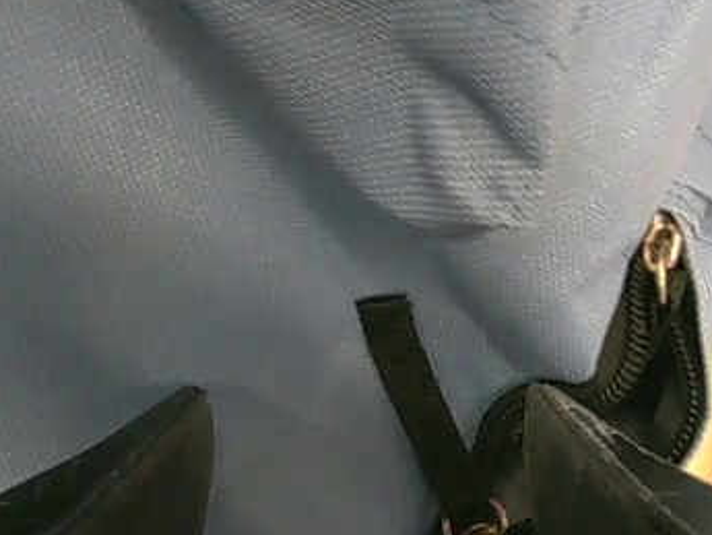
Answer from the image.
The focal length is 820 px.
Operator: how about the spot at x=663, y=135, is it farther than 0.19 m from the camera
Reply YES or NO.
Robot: NO.
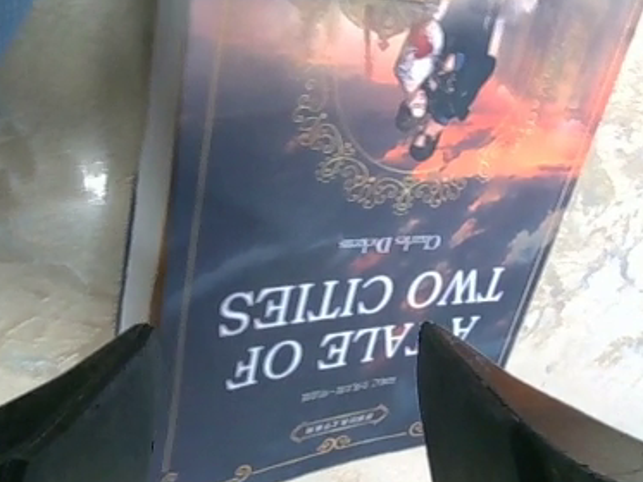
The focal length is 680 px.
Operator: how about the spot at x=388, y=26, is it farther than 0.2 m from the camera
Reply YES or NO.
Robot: NO.
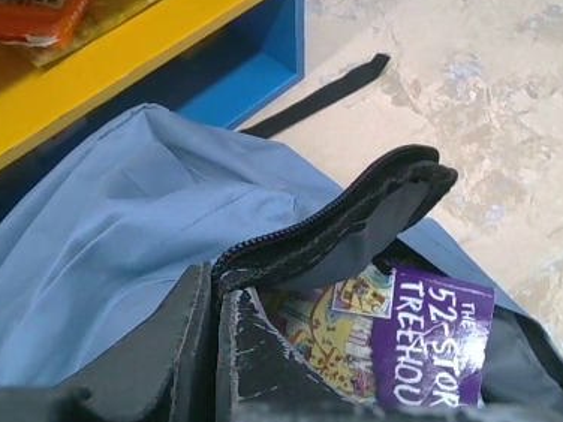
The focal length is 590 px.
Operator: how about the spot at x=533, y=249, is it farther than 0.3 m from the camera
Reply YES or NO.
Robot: YES.
